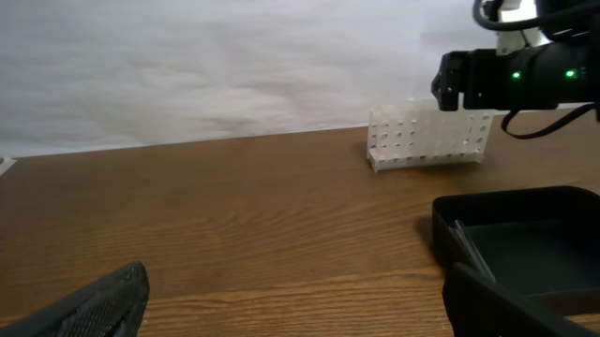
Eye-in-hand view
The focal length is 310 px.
Tool tip moves 10 cm along its heading. Still short of the black tray at [530, 229] afterwards? Return a boolean.
True
In the left-right direction, how far is the black tray at [530, 229] from the fingers? Reply in plain English.
Roughly 25.9 cm right for the black tray at [530, 229].
